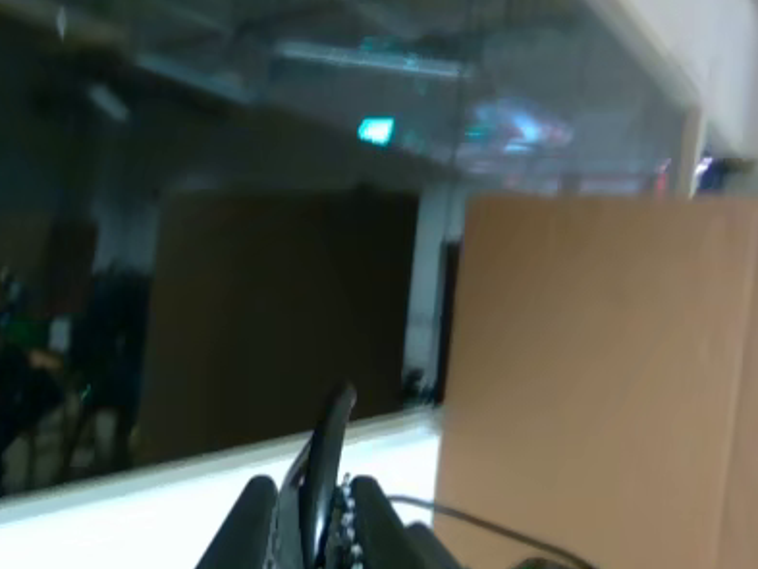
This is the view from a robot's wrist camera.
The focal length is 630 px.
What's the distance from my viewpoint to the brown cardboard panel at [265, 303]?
0.816 m
